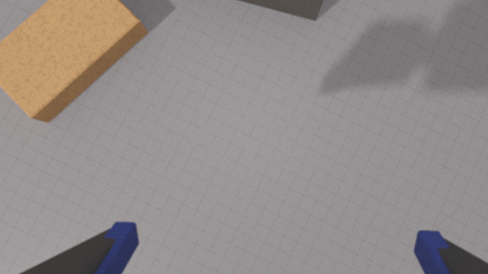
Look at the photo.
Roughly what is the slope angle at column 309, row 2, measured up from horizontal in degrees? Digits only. 90
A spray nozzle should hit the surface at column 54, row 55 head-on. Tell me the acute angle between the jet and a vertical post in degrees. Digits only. 0
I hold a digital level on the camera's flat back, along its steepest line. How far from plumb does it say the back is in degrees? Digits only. 83
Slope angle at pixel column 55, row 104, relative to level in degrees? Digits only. 89
